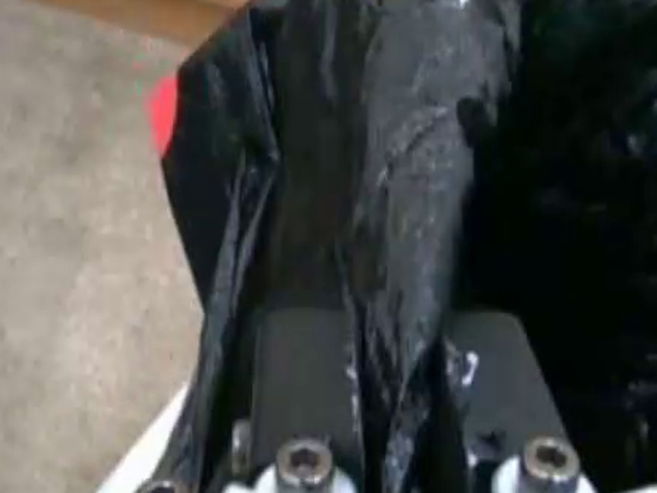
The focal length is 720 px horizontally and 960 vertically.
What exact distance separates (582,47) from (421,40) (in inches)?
2.83

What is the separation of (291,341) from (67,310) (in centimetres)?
53.0

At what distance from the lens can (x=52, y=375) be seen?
552mm

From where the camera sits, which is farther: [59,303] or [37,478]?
[59,303]

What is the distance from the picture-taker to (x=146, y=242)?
666 millimetres

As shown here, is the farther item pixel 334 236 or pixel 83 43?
pixel 83 43

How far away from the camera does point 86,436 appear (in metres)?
0.529

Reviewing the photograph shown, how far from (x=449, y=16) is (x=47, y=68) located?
0.739m

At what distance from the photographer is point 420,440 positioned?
0.104 m

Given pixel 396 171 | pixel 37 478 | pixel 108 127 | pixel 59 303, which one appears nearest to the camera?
pixel 396 171

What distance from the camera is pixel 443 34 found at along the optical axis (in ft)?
0.408

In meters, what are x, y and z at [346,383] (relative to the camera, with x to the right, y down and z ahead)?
(0.002, 0.014, 0.102)

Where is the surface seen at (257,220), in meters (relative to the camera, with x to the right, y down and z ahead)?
(-0.014, -0.004, 0.142)

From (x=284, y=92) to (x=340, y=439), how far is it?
0.219ft

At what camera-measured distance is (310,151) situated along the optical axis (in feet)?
0.441

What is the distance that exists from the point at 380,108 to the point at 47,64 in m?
0.748

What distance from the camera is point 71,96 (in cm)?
76.2

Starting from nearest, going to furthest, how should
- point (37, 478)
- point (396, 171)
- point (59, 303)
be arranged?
point (396, 171) < point (37, 478) < point (59, 303)

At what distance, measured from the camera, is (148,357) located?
58.7 cm

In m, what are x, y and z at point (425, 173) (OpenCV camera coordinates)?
(0.015, -0.008, 0.113)

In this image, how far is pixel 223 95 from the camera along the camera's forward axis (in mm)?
156
